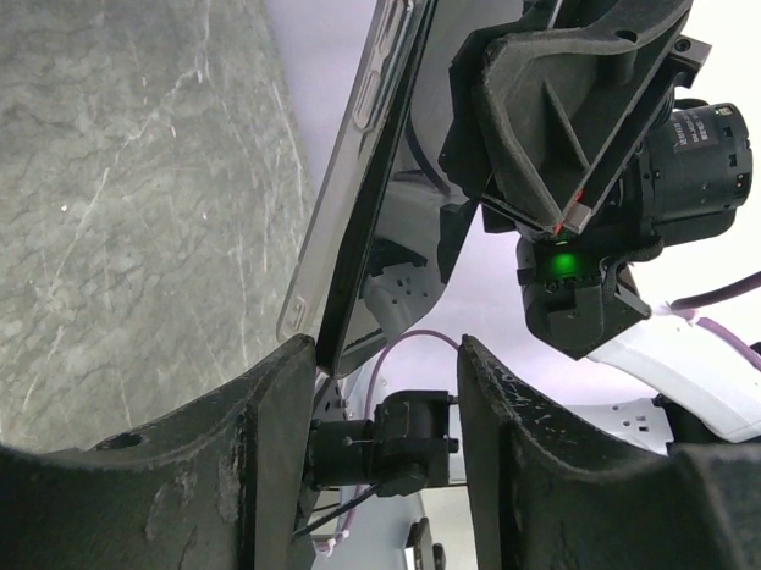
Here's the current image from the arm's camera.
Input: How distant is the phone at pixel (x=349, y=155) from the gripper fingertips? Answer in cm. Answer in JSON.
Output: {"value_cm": 5.4}
